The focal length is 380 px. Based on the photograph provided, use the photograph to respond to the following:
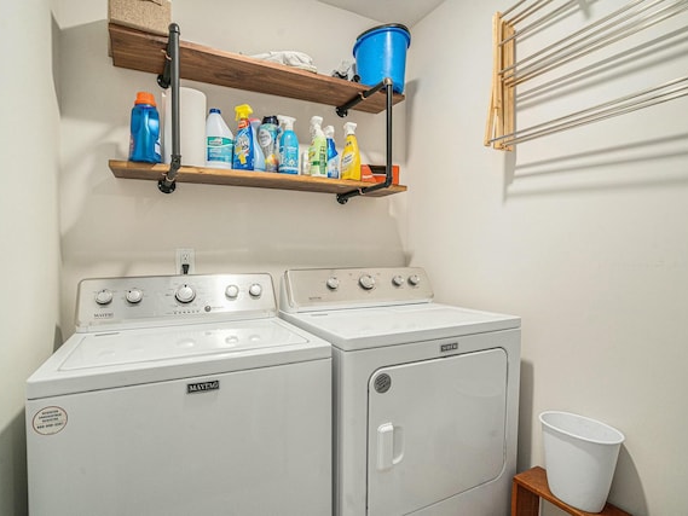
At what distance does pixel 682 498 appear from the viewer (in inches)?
42.5

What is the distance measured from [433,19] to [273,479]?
227 cm

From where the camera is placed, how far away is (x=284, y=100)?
192 cm

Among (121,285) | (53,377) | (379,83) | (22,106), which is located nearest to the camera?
(53,377)

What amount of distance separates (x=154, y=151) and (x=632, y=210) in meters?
1.64

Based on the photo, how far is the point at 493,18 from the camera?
1.59 metres

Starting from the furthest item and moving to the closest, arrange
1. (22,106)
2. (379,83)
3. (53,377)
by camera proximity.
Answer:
(379,83) → (22,106) → (53,377)

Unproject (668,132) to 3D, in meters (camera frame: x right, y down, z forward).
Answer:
(0.98, -0.38, 1.11)

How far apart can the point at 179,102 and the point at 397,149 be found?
1278mm

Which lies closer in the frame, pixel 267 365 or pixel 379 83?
pixel 267 365

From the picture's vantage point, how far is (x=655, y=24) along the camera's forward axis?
3.68 feet

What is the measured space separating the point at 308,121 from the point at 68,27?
102cm

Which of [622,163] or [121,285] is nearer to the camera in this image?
[622,163]

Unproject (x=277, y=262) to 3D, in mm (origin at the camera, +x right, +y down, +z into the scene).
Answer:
(-330, 24, 1916)

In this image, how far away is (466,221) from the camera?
1871 mm

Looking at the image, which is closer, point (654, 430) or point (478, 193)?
point (654, 430)

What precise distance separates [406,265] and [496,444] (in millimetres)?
1104

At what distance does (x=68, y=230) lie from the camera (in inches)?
60.6

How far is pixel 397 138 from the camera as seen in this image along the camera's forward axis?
89.5 inches

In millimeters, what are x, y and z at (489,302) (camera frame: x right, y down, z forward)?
(676, 208, 1746)

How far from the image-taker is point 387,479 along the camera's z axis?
1.22 meters

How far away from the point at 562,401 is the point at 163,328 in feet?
5.00

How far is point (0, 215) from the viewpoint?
37.1 inches
